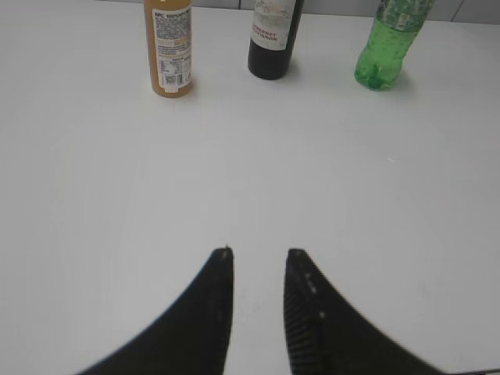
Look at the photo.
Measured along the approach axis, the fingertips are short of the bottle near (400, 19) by 16in.
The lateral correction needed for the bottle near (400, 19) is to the right.
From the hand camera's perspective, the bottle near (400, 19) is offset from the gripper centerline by 3in up.
